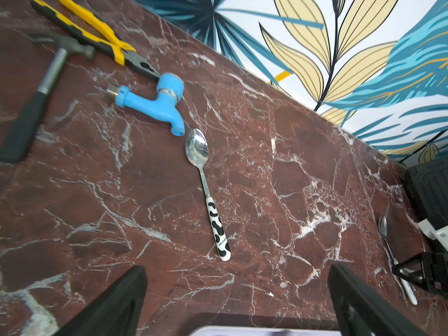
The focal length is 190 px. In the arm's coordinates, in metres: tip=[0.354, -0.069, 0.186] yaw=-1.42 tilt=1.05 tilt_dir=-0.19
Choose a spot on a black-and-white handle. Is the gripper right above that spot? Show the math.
Black-and-white handle: pixel (218, 228)
Going straight down, the gripper lands at: (162, 273)
Offset right in the image ≈ 0.061 m
Offset up in the image ≈ 0.049 m
Image right, in the arm's axes = (cos(yaw), sin(yaw)) = (cos(-1.42), sin(-1.42)) = (0.150, -0.989)
Image up, in the arm's axes = (-sin(yaw), cos(yaw)) = (0.989, 0.150)
Move = offset right * image right + offset up * image up = 0.061 * (0.150, -0.989) + 0.049 * (0.989, 0.150) = (0.058, -0.053) m
Target = tip + move = (0.354, -0.069) + (0.058, -0.053) = (0.412, -0.122) m
Length of the move = sqrt(0.058^2 + (-0.053)^2) = 0.079 m
Lined up (within 0.02 m)? 0.079 >= 0.02, so no
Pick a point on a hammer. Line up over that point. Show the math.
Hammer: pixel (37, 96)
Going straight down, the gripper lands at: (162, 273)
Offset right in the image ≈ -0.171 m
Offset up in the image ≈ 0.169 m
Image right, in the arm's axes = (cos(yaw), sin(yaw)) = (cos(-1.42), sin(-1.42)) = (0.150, -0.989)
Image up, in the arm's axes = (-sin(yaw), cos(yaw)) = (0.989, 0.150)
Move = offset right * image right + offset up * image up = -0.171 * (0.150, -0.989) + 0.169 * (0.989, 0.150) = (0.141, 0.194) m
Target = tip + move = (0.354, -0.069) + (0.141, 0.194) = (0.495, 0.125) m
Length of the move = sqrt(0.141^2 + 0.194^2) = 0.240 m
Lined up before moving (within 0.02 m)? 0.240 >= 0.02, so no
